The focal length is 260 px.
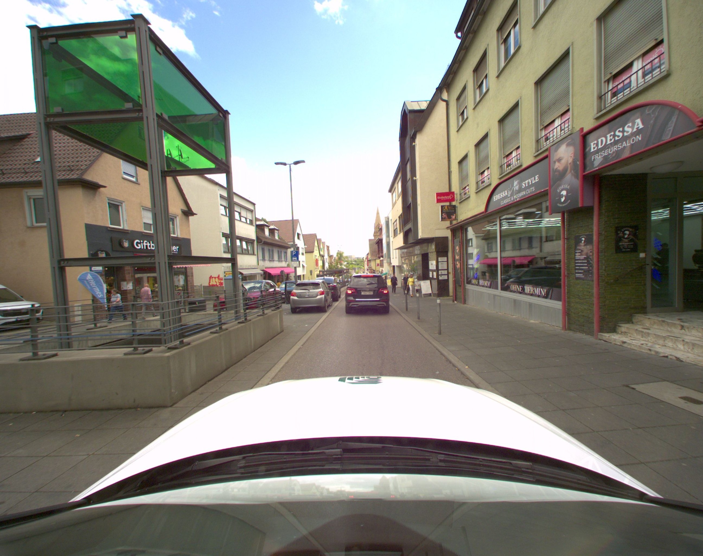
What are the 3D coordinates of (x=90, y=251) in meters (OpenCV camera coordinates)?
(-12.21, -1.12, 12.06)

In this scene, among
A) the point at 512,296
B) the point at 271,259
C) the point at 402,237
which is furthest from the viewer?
the point at 271,259

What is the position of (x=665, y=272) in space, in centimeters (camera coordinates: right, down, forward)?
(620, -8, 527)

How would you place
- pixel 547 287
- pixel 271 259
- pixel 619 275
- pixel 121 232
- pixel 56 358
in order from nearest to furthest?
pixel 56 358 → pixel 619 275 → pixel 547 287 → pixel 121 232 → pixel 271 259

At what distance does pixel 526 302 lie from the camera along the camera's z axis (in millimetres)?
7492

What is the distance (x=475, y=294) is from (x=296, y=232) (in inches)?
1702

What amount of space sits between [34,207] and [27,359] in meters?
14.5

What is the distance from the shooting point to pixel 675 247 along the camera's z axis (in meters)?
5.05

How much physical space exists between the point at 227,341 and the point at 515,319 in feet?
24.1

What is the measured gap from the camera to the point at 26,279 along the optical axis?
477 inches

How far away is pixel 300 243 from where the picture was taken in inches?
2061

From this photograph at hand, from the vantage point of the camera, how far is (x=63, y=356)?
3237mm

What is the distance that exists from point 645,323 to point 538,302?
2162 millimetres

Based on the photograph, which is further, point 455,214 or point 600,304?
point 455,214

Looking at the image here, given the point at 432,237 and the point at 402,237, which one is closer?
the point at 432,237

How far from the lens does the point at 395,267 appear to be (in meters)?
34.9

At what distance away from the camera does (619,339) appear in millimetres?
4680

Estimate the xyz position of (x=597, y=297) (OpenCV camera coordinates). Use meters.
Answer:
(4.71, 0.41, 5.14)

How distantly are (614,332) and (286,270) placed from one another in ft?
124

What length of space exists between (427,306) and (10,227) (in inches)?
765

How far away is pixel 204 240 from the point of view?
23.5m

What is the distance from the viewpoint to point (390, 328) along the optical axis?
26.0 feet

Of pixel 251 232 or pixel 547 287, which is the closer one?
pixel 547 287
